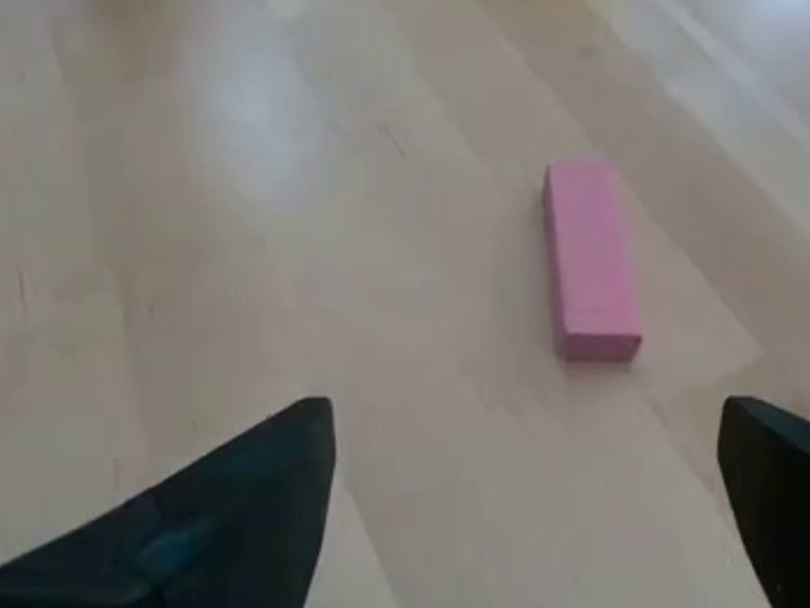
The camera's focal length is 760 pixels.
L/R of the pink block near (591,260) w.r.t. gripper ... Right
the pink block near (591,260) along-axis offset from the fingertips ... 14.1 cm
